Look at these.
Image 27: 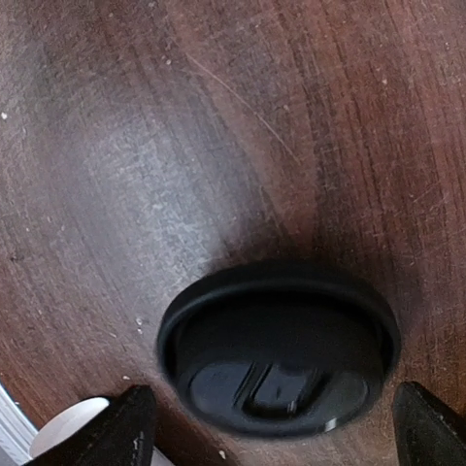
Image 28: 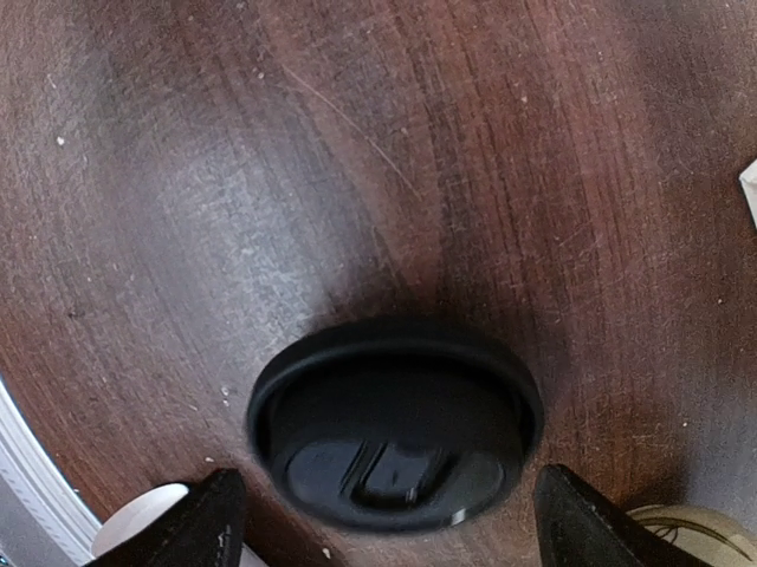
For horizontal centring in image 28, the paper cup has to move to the right.
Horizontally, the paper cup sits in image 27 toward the left.
